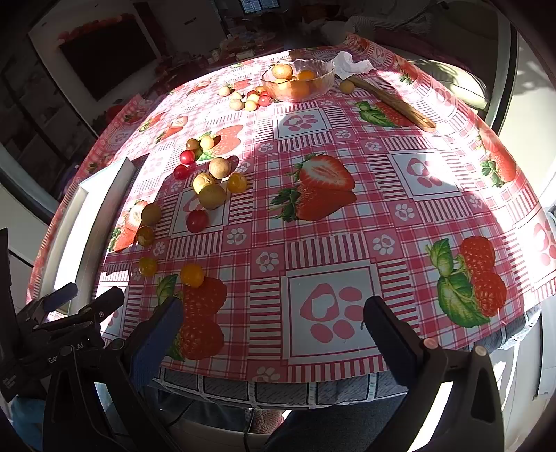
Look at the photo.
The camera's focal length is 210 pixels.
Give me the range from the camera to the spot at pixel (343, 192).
187 millimetres
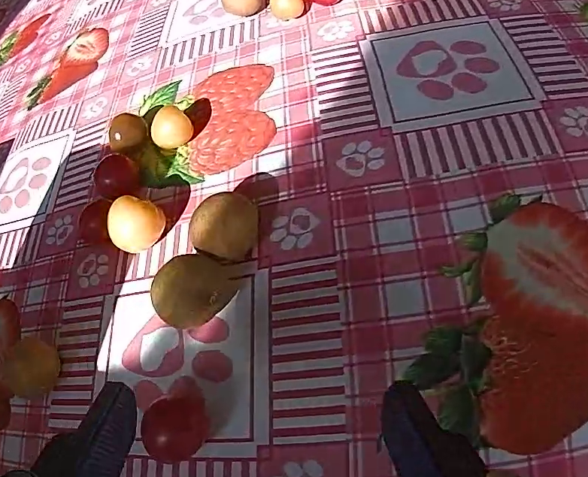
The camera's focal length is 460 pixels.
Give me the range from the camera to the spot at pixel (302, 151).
193 millimetres
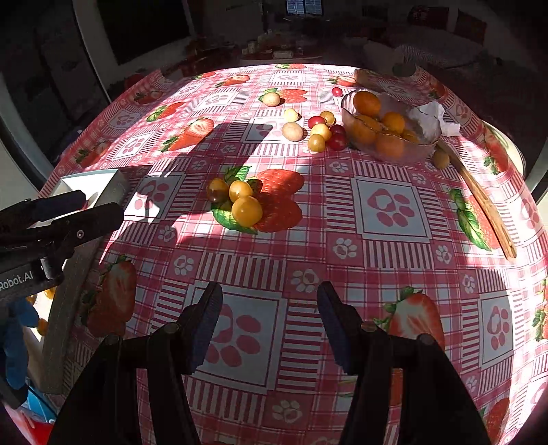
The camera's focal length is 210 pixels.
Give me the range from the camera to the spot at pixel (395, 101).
201 millimetres
